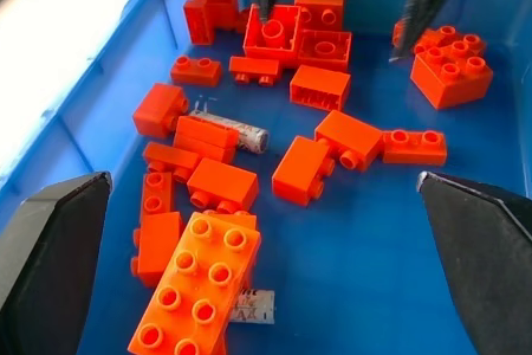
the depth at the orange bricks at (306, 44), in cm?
around 27.5cm

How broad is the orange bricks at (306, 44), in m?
around 0.029m

